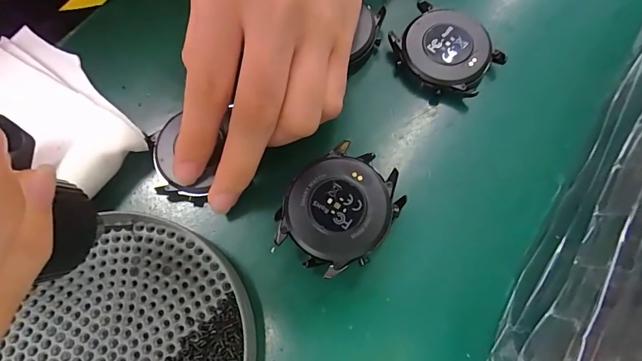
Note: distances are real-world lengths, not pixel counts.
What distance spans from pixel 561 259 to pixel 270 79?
126mm

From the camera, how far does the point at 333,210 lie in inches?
6.16

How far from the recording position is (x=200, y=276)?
0.17 metres

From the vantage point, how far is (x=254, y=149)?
154mm

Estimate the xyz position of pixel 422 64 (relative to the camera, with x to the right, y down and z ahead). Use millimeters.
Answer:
(50, -57, 184)

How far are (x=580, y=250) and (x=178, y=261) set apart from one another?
15.6cm

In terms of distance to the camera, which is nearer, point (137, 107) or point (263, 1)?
point (263, 1)

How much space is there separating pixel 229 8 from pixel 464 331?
169 millimetres

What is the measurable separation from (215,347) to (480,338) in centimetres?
11.0

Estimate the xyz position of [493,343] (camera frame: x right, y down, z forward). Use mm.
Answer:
(70, 66, 155)

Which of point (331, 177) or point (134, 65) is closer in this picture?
point (331, 177)

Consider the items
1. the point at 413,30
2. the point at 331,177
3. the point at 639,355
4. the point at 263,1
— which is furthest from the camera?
the point at 413,30

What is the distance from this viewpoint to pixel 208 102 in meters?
0.15

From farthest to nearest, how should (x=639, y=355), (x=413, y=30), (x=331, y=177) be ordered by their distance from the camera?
(x=413, y=30), (x=331, y=177), (x=639, y=355)

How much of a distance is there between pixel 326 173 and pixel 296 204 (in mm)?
18

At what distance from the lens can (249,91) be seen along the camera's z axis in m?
0.14

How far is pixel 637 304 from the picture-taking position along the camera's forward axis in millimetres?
107

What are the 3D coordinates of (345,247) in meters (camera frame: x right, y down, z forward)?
(0.010, 0.027, 0.153)

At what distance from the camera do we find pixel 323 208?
15.7cm

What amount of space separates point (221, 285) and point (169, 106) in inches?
3.80

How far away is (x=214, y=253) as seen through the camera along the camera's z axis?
166mm

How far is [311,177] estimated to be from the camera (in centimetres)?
16.0
